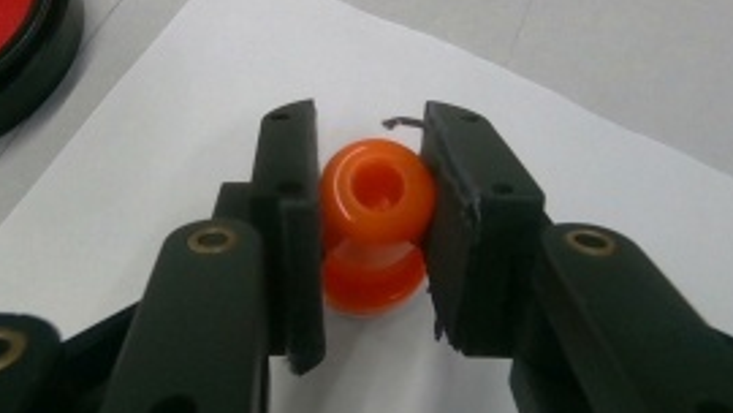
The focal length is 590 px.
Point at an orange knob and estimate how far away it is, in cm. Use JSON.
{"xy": [378, 191], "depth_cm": 10.3}
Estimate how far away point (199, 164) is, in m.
0.126
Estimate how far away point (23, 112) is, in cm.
12.6
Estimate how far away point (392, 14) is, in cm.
14.4
